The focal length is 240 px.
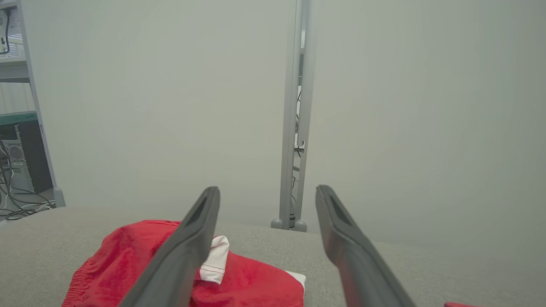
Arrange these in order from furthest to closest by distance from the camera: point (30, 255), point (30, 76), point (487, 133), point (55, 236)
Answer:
point (30, 76)
point (487, 133)
point (55, 236)
point (30, 255)

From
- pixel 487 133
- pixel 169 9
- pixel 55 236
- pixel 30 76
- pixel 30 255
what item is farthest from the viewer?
pixel 30 76

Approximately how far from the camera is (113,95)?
79.3 cm

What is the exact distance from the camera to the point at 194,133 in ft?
2.518

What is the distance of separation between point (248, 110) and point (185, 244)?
661mm

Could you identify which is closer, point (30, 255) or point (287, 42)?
point (30, 255)

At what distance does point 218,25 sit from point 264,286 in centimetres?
66.9

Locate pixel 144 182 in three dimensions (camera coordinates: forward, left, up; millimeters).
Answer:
(855, 470, -105)

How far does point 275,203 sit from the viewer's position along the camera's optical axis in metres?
0.772

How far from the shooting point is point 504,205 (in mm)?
641

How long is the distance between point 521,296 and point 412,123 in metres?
0.422

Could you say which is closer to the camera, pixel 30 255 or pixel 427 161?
pixel 30 255

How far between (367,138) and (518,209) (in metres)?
0.440

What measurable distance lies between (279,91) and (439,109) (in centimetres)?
41.9

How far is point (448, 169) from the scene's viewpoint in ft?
2.133

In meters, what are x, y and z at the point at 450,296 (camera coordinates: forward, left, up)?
(0.322, -0.240, -0.193)

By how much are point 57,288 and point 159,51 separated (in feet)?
2.167

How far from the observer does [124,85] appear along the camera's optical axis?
774 millimetres

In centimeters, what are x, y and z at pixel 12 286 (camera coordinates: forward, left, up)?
(28.0, 33.9, -17.4)

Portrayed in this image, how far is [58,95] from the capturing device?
841mm

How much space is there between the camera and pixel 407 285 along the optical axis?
0.338m

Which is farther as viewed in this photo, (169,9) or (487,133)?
(169,9)

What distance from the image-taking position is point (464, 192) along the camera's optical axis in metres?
0.656
